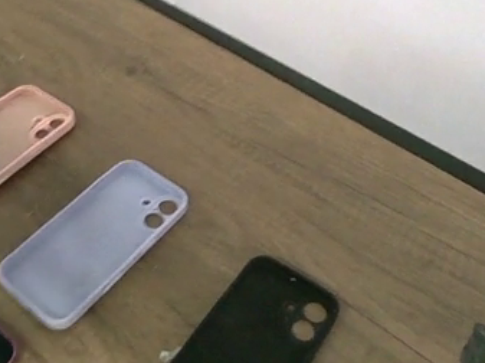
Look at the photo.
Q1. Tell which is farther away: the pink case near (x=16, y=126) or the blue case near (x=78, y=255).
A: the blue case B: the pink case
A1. B

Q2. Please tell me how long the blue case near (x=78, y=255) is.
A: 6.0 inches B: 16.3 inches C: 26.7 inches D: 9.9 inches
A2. A

